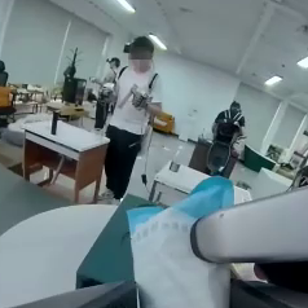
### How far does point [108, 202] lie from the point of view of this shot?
About 6.6 feet

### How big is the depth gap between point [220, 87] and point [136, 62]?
About 13.5 feet

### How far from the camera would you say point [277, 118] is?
About 17.8 feet

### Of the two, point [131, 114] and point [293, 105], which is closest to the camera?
Point [131, 114]

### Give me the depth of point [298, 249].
About 0.2 feet

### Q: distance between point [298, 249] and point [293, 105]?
About 22.6 feet

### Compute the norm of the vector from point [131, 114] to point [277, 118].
About 17.9 feet

